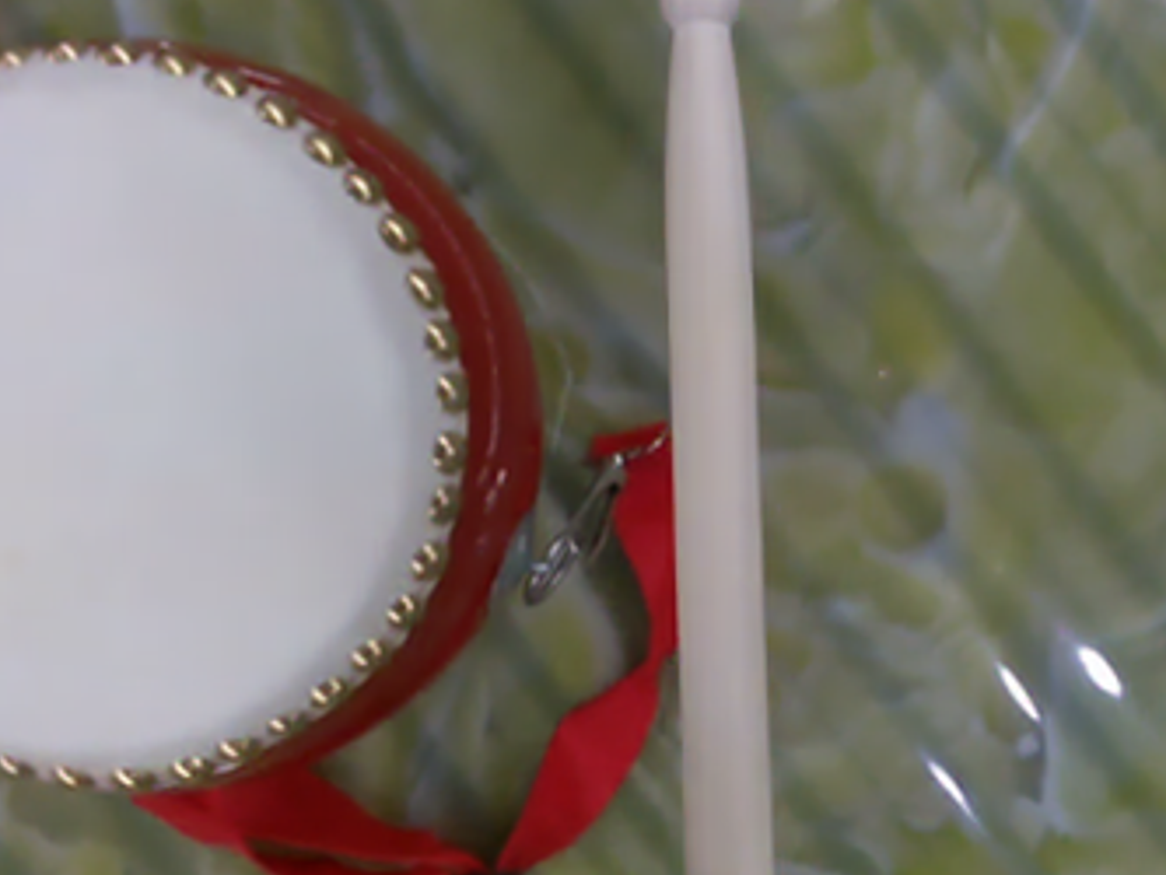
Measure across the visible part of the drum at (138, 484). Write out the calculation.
Physical size ~ 16.4 cm
Endpoints: (99, 47), (166, 786)
Size in pixels = sqrt((166 - 99)**2 + (786 - 47)**2) = 742 px
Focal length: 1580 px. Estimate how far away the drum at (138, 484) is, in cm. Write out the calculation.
Depth = focal length * physical size / size in pixels = 1580 * 16.4 / 742 = 34.9 cm
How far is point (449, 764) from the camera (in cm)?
46.9
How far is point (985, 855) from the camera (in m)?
0.469
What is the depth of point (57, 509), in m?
0.349
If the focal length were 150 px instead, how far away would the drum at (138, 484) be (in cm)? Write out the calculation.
Depth = focal length * physical size / size in pixels = 150 * 16.4 / 742 = 3.3 cm
